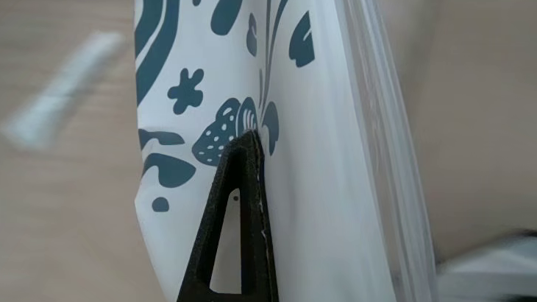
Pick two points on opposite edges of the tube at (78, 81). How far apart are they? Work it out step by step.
True size ≈ 8.3 cm
Endpoints: (15, 146), (124, 36)
Size in pixels = √((124 - 15)² + (146 - 36)²) = 155 px
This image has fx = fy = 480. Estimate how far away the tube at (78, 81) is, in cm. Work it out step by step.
Depth = focal length · true size / size in pixels = 480 · 8.3 / 155 = 25.7 cm
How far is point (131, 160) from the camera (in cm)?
22.8
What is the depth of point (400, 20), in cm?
22.6
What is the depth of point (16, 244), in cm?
23.0
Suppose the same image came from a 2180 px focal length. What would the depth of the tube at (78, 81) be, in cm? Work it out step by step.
Depth = focal length · true size / size in pixels = 2180 · 8.3 / 155 = 116.7 cm
